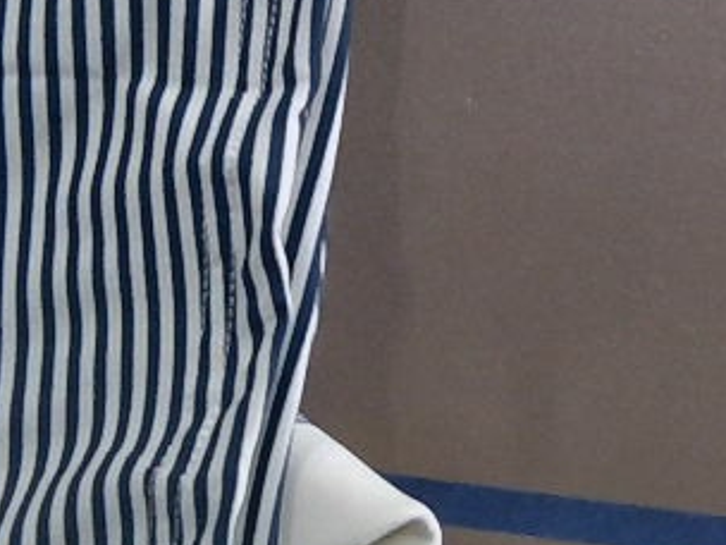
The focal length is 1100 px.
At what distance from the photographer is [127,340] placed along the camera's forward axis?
23.9 centimetres

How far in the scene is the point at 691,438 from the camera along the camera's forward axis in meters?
0.242

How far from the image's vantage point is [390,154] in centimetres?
24.8

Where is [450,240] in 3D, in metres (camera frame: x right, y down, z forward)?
(0.019, -0.007, 0.246)

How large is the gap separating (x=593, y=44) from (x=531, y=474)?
9.7 cm

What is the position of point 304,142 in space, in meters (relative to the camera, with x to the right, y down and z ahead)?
(-0.013, -0.028, 0.239)

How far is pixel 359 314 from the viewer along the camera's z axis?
0.804ft

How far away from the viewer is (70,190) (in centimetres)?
24.3

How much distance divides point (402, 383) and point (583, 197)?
0.058 meters

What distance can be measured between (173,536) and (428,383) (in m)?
0.064

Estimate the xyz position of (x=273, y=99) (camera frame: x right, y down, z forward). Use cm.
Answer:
(-1.9, -3.6, 23.4)

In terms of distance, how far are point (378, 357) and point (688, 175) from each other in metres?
0.080

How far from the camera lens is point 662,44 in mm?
249

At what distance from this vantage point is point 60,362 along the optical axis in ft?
0.789

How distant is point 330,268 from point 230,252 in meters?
0.025

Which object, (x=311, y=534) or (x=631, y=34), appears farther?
(x=631, y=34)

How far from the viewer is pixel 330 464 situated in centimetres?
22.9

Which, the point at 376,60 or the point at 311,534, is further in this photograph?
the point at 376,60

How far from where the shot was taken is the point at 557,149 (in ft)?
0.813
